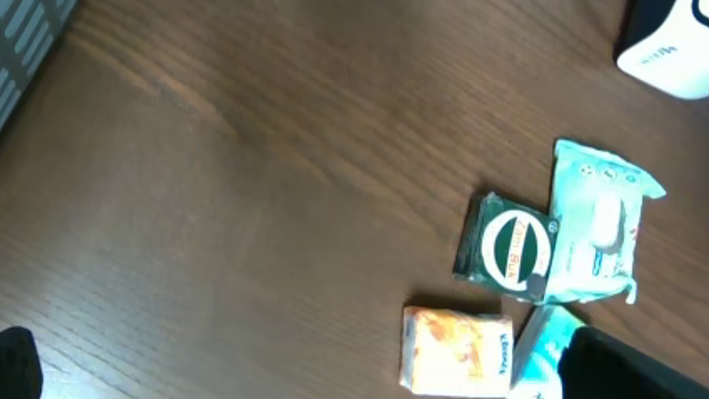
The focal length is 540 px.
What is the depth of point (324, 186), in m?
0.381
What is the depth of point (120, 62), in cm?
36.0
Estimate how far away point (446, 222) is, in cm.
39.8
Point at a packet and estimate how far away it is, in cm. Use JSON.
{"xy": [601, 186], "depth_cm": 40.9}
